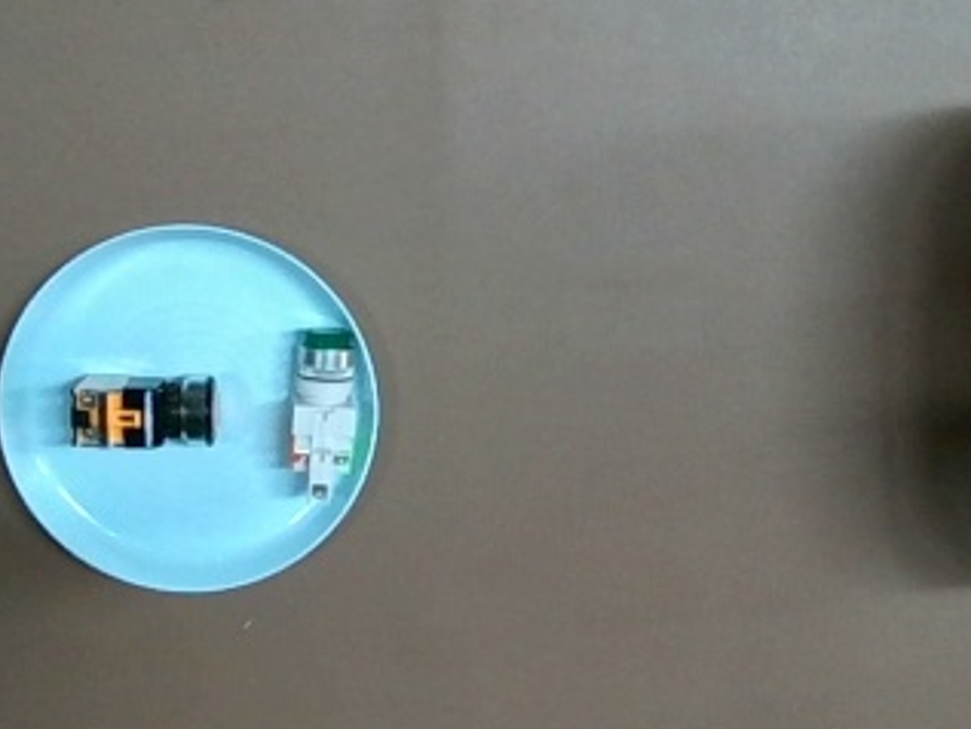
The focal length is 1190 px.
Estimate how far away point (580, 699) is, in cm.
63.9
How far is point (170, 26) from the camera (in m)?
0.563
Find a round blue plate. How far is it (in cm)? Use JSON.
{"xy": [166, 298], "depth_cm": 58.5}
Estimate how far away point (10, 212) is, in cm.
57.5
